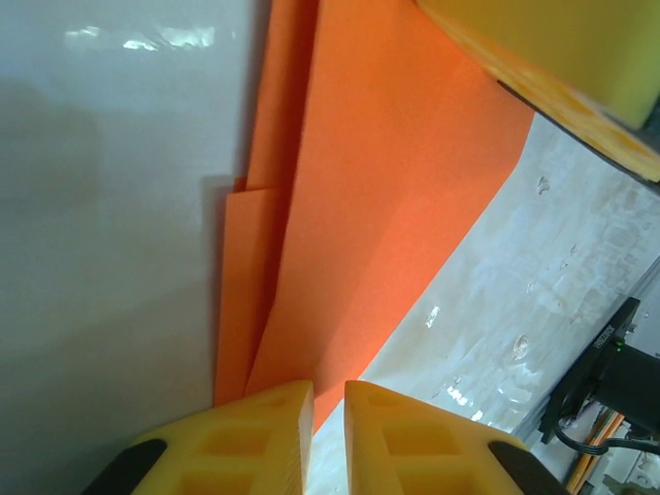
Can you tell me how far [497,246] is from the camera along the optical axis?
0.451 feet

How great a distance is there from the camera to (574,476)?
774 millimetres

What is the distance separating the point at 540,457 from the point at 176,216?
481 mm

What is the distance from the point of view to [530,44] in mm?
47

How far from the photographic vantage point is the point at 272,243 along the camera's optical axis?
0.070 metres

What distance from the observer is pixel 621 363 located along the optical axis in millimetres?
357

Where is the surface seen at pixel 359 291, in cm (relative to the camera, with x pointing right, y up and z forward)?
(0.8, -0.9, 9.1)

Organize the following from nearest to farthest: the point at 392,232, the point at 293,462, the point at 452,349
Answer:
the point at 293,462 → the point at 392,232 → the point at 452,349

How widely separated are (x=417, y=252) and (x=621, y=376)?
0.366 m

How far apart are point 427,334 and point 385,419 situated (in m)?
0.060

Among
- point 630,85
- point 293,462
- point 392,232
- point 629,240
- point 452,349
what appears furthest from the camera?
point 629,240

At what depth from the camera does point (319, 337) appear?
0.087 meters

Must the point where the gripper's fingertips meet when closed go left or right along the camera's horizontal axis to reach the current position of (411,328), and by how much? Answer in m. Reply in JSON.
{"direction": "right", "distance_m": 0.025}

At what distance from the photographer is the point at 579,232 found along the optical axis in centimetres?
20.0

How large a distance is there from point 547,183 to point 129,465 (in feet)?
0.495

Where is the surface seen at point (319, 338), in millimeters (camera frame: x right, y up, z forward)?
(-1, -19, 87)

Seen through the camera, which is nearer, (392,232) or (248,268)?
(248,268)

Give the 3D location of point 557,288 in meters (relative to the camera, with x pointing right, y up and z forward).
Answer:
(0.123, -0.020, 0.212)

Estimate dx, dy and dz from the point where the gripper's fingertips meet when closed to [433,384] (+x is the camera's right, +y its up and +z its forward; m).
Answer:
(0.039, -0.014, 0.053)

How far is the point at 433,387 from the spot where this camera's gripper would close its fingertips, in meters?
0.069

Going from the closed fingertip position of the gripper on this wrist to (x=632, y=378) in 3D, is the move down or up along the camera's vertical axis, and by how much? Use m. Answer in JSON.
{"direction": "down", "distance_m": 0.077}

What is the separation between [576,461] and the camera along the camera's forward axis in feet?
2.551

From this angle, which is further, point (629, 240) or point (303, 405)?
point (629, 240)

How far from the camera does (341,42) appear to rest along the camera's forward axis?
0.062 meters

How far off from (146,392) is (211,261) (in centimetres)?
2.4

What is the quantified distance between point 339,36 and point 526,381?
0.819 feet

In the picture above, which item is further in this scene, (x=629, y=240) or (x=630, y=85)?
(x=629, y=240)
